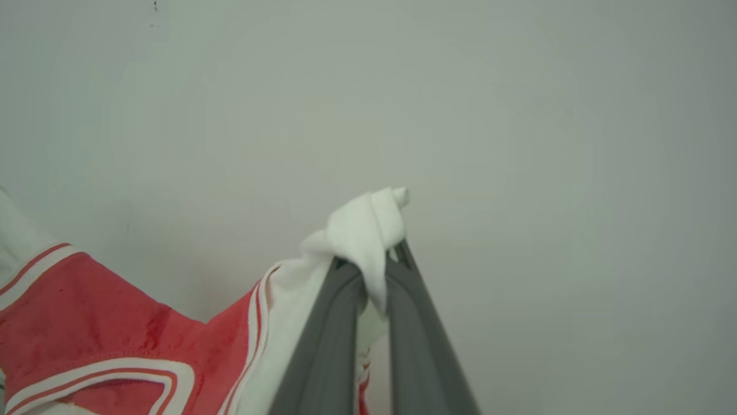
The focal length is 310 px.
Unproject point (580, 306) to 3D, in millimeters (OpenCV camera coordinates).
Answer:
(205, 96, 293)

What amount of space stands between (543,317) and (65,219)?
0.584 metres

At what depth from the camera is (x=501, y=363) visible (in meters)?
0.328

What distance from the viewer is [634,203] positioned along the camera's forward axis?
0.842ft

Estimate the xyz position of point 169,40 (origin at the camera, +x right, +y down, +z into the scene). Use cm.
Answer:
(-19.3, -16.2, 29.0)

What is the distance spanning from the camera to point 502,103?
9.96 inches

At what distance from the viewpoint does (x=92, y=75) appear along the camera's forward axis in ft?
1.040

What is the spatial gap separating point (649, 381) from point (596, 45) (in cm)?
33.5

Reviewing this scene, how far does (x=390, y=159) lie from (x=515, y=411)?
32.0cm

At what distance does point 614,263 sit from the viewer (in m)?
0.275

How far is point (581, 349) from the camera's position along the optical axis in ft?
1.004

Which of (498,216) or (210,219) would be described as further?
(210,219)

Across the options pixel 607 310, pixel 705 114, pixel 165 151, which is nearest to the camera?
pixel 705 114

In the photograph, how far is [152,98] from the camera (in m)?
0.312

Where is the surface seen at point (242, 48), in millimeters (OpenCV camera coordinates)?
(-116, -146, 279)

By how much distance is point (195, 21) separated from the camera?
280 mm

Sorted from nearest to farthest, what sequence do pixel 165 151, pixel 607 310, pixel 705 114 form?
pixel 705 114 < pixel 607 310 < pixel 165 151

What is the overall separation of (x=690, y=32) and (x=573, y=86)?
9.3cm

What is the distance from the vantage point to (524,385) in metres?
0.331

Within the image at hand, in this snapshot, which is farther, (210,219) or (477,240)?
(210,219)

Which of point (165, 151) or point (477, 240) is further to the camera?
point (165, 151)

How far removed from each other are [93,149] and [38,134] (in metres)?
0.087

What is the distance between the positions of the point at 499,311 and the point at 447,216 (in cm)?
11.5
